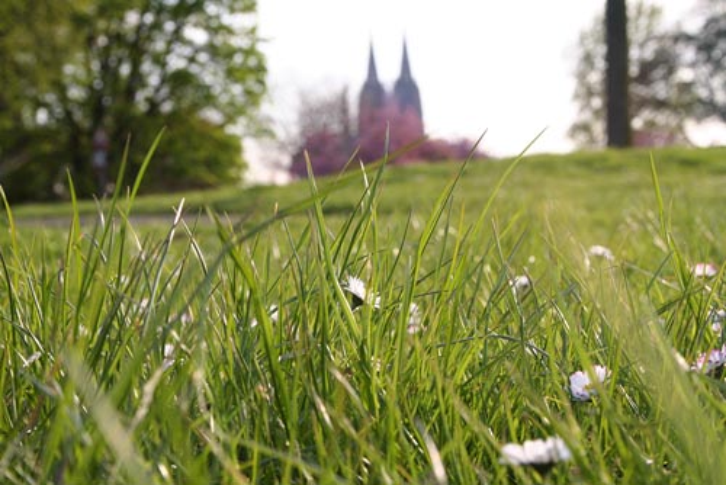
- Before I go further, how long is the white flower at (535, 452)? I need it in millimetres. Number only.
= 22
